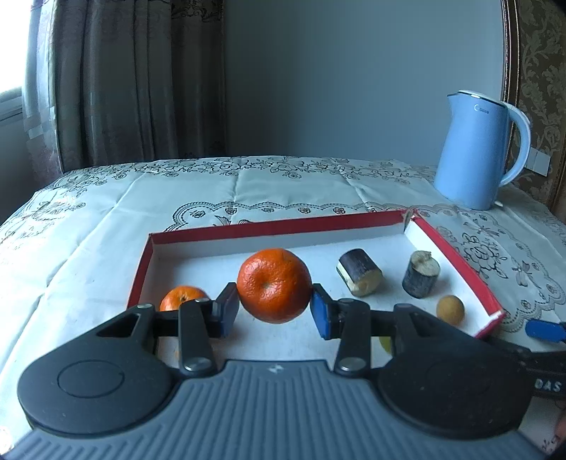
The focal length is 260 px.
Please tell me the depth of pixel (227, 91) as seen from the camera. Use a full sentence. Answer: Pixel (227, 91) sits 113.8 centimetres from the camera.
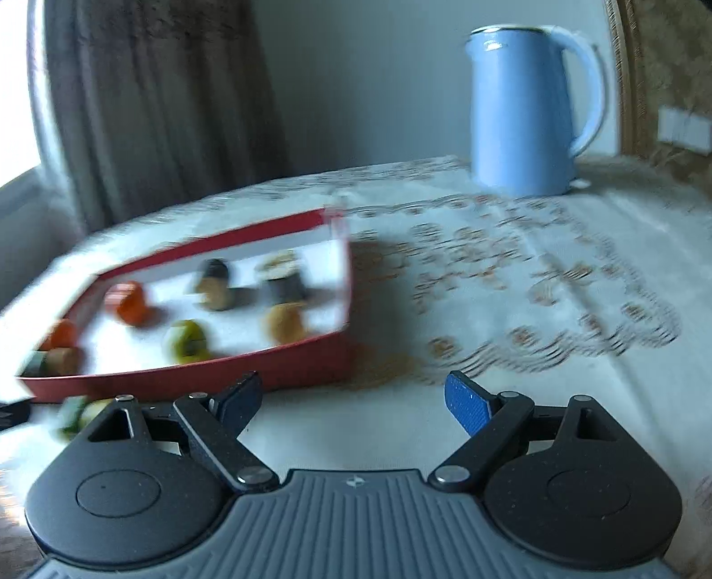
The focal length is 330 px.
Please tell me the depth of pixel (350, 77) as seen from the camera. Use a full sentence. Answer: Pixel (350, 77) sits 100.0 centimetres from the camera.
